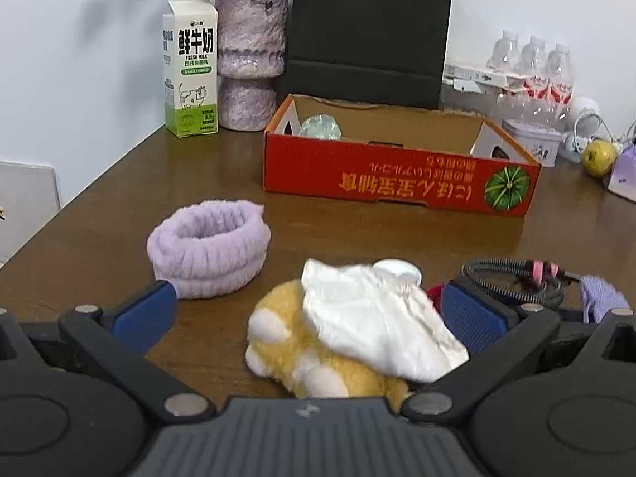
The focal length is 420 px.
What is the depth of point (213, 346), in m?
0.255
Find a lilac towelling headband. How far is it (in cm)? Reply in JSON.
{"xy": [210, 247], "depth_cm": 27.5}
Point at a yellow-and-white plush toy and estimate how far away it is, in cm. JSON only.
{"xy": [284, 351], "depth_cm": 20.5}
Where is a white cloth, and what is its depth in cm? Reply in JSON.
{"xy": [371, 316], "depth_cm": 20.2}
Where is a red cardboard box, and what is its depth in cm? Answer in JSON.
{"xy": [439, 159], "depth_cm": 44.5}
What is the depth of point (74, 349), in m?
0.078
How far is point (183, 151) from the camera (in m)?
0.593
